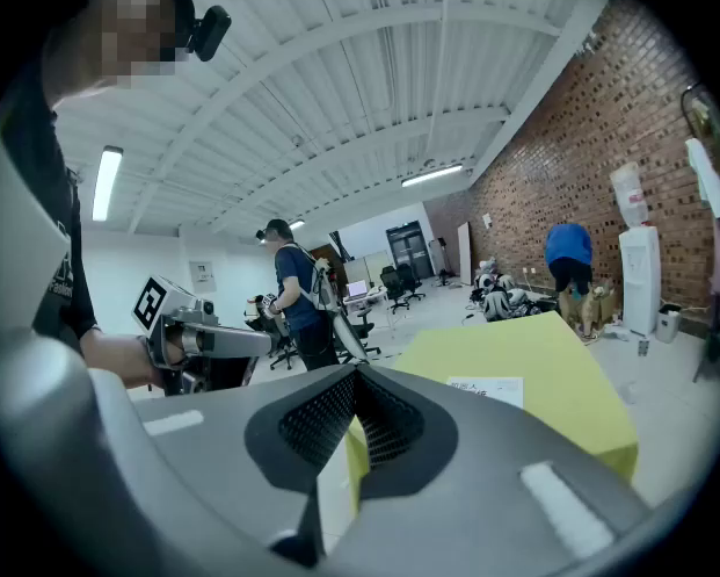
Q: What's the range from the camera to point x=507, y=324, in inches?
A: 22.4 inches
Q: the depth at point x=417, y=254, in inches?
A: 202.1 inches
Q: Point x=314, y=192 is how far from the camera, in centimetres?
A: 309.8 centimetres
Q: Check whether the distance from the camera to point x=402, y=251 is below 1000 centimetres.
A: yep
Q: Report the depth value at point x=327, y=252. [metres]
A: 5.173 metres
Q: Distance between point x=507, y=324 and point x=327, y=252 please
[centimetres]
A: 501.6 centimetres
